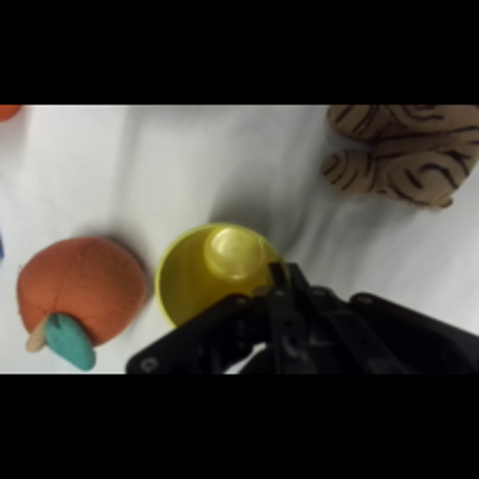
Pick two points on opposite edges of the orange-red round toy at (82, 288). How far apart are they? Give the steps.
Actual size ≈ 6.4 cm
Endpoints: (82, 238), (82, 323)
Apparent size = 323 - 238 = 85 px
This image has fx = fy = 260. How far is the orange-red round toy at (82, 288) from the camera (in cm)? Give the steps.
Distance = focal length × actual size / apparent size = 260 × 6.4 / 85 = 19.6 cm
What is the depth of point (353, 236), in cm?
22.3
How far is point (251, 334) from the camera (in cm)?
11.3
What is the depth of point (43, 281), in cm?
18.2
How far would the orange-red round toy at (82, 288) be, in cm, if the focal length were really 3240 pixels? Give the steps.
Distance = focal length × actual size / apparent size = 3240 × 6.4 / 85 = 244.0 cm
